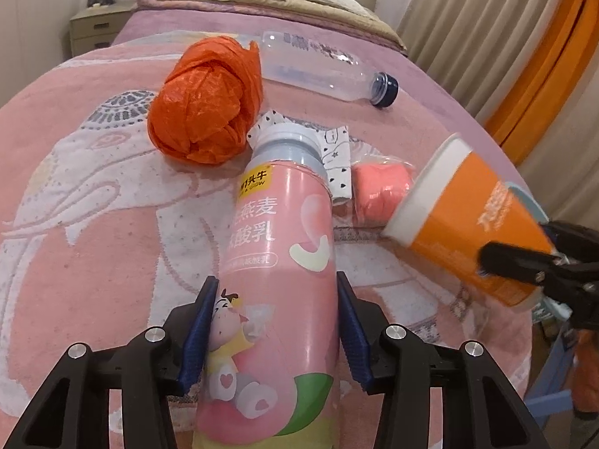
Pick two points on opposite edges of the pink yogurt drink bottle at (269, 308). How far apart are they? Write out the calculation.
Actual size ~ 4.4 cm
Edge pixels: (213, 308), (338, 309)
Size in the image = sqrt((338 - 213)**2 + (309 - 308)**2) = 125 px
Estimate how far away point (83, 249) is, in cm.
11.8
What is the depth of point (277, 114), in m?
0.207
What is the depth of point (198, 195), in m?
0.156
